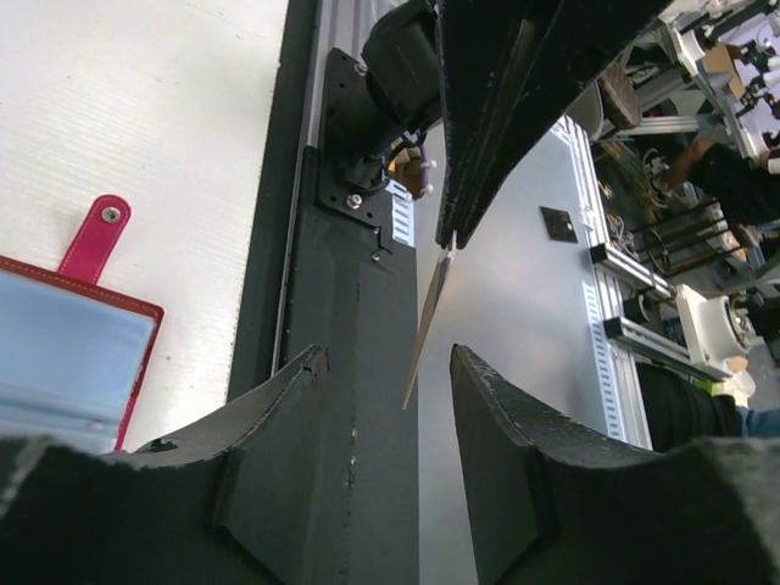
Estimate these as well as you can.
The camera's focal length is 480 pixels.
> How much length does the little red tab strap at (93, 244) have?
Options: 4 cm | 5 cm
5 cm
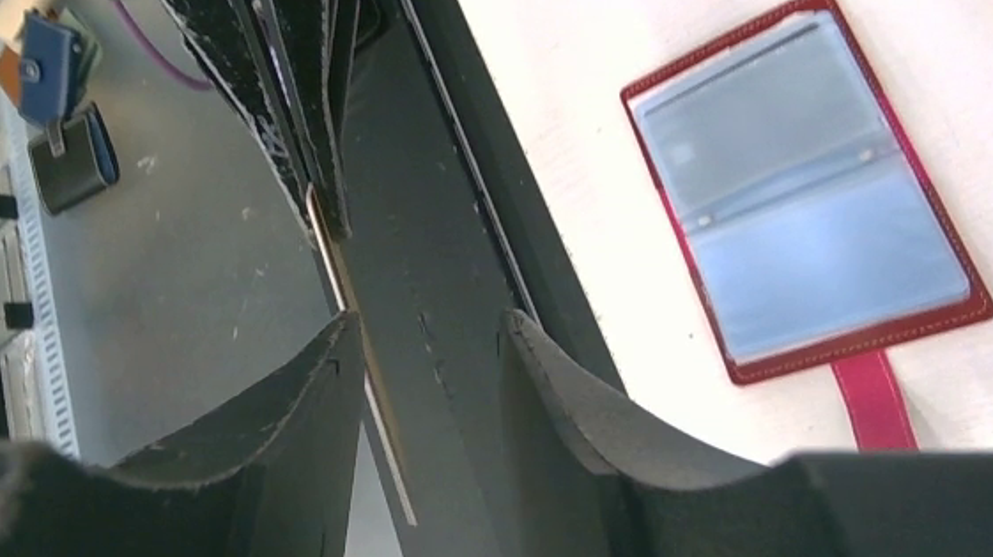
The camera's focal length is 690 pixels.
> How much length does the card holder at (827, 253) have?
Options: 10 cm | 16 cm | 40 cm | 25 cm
16 cm
